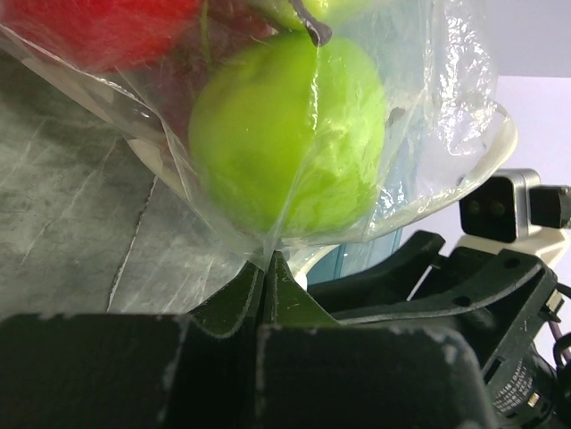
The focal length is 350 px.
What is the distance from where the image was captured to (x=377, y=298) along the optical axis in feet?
0.67

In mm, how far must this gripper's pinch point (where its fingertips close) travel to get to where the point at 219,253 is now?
131

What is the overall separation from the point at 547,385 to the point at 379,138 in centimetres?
18.0

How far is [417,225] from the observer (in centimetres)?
75.9

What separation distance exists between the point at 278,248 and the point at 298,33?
0.07 m

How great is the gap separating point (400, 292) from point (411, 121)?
11.1 cm

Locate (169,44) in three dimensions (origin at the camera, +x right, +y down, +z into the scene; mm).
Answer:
(-39, -58, 116)

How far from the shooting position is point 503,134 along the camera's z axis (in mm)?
168

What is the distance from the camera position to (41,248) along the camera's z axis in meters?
0.15

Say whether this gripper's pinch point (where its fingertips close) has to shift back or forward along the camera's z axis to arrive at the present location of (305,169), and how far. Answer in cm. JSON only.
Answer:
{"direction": "back", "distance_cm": 3.5}

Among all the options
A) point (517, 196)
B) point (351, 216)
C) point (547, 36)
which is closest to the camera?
point (351, 216)

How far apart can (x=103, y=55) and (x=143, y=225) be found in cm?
10.6

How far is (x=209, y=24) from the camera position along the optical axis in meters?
0.11

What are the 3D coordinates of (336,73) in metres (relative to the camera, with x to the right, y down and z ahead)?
(0.017, -0.045, 0.110)

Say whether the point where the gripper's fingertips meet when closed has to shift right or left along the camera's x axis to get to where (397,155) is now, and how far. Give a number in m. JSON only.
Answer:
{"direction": "right", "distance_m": 0.051}

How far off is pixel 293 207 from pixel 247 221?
1.8cm

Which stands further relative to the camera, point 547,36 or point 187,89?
point 547,36

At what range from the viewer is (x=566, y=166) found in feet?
2.21

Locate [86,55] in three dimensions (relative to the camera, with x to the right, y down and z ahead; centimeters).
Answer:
(-6.7, -5.5, 11.7)

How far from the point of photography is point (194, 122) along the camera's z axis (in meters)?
0.12

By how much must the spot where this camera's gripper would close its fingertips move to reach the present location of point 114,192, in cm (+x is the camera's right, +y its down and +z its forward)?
(-8.3, -3.0, 3.2)

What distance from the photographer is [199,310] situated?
83 mm

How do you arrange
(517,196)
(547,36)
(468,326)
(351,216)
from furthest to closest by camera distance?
(547,36) > (517,196) > (468,326) > (351,216)

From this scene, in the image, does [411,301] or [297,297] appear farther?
[411,301]

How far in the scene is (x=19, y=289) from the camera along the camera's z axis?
0.15m

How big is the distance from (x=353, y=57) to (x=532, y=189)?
0.15 metres
